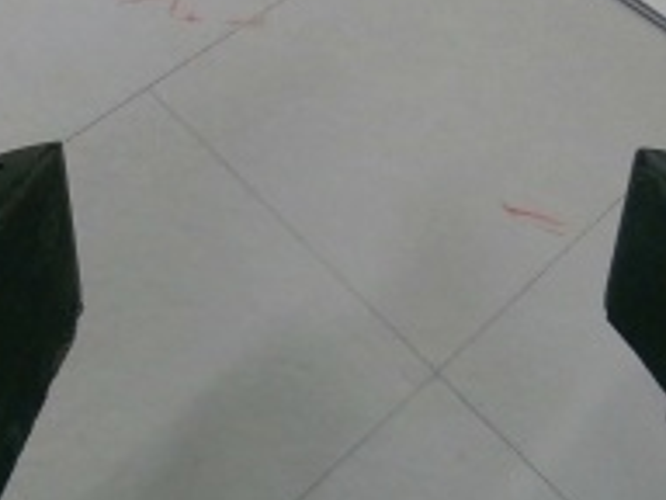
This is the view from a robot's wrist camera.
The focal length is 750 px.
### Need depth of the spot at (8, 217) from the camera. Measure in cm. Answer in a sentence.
The estimated depth of the spot at (8, 217) from the camera is 8.3 cm.

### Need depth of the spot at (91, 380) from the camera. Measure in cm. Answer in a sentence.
The estimated depth of the spot at (91, 380) from the camera is 13.9 cm.

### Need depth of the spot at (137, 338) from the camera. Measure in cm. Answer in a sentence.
The estimated depth of the spot at (137, 338) from the camera is 14.3 cm.

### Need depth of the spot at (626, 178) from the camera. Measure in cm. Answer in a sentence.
The estimated depth of the spot at (626, 178) from the camera is 16.7 cm.

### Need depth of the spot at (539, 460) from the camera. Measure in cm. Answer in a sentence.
The estimated depth of the spot at (539, 460) from the camera is 13.7 cm.

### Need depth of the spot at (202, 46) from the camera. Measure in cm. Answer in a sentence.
The estimated depth of the spot at (202, 46) from the camera is 17.9 cm.

